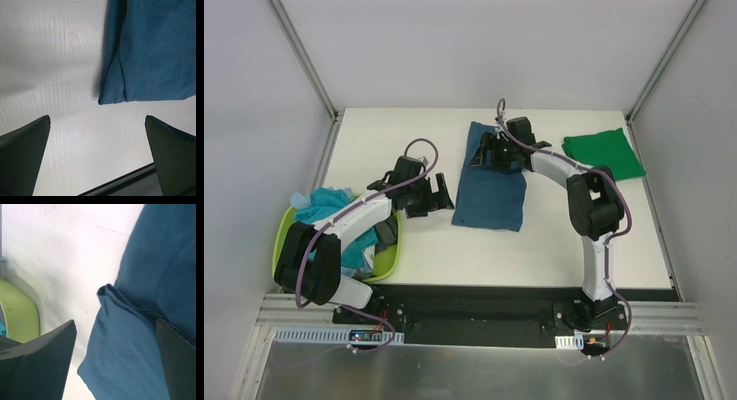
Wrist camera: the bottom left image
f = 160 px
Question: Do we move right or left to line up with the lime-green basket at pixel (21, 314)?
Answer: Left

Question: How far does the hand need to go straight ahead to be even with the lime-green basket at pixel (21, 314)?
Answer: 127 mm

